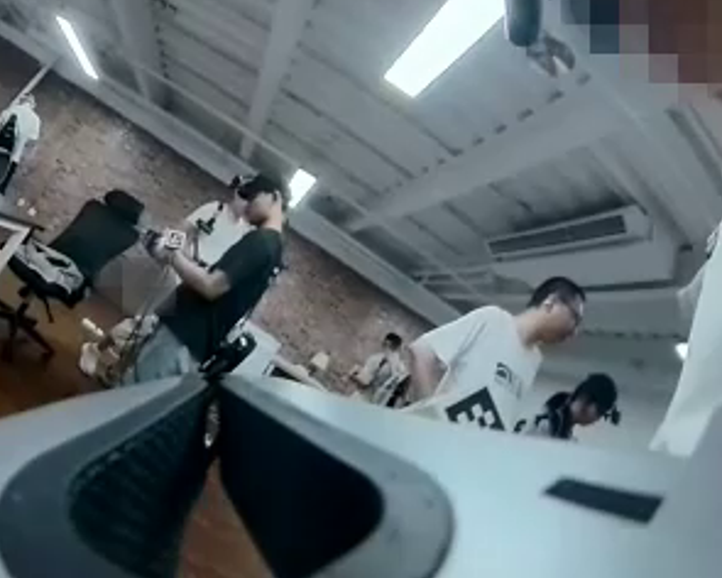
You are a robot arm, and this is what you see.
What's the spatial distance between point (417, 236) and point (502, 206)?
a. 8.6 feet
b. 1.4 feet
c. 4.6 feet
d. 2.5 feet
c.

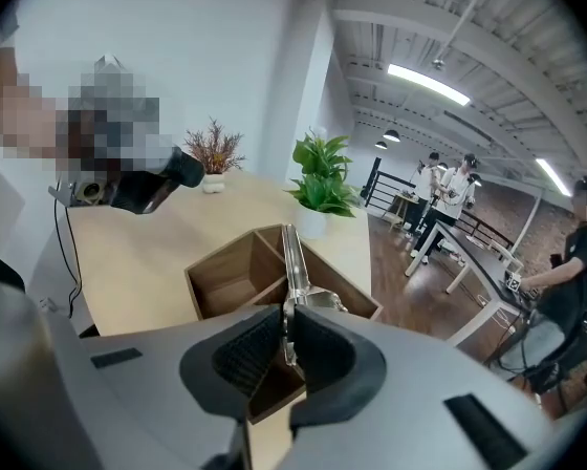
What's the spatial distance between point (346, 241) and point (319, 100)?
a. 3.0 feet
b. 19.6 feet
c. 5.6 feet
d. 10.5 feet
c.

